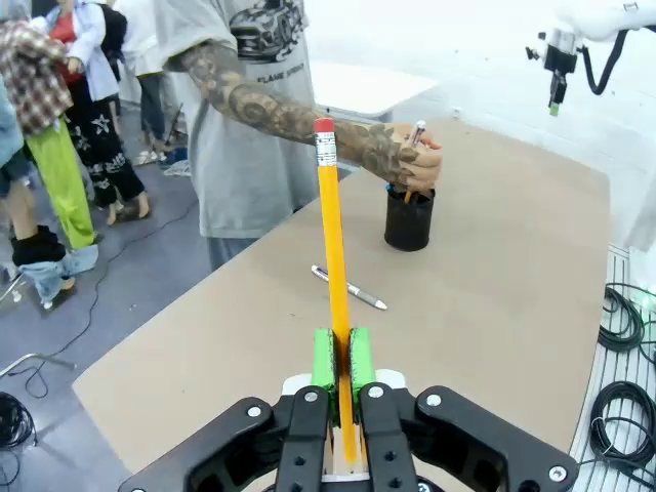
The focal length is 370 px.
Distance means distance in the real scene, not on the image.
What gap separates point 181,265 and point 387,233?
1.649 metres

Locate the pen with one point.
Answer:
(351,288)

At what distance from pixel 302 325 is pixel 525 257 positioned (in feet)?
1.349

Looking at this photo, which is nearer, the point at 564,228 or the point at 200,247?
the point at 564,228

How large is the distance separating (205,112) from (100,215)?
230.2 cm

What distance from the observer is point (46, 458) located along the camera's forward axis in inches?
42.67

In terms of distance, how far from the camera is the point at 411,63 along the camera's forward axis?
6.417 ft

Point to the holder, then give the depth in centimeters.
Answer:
[409,215], 59.0 centimeters

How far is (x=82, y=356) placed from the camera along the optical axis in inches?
59.61

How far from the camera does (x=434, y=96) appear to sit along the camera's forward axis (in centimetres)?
200.3

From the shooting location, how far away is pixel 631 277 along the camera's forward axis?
69.9 centimetres

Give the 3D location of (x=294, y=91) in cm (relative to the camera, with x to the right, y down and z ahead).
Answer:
(-6.7, -32.8, 71.9)

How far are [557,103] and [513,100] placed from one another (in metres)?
1.143

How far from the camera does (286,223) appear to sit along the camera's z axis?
708 mm

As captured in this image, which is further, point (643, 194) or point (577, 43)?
point (643, 194)

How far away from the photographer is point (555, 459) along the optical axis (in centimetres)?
6.6

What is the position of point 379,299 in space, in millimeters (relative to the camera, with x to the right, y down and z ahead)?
(79, 74, 551)

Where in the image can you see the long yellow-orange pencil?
[333, 278]

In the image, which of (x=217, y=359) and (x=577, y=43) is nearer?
(x=217, y=359)

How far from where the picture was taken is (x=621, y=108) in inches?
51.10
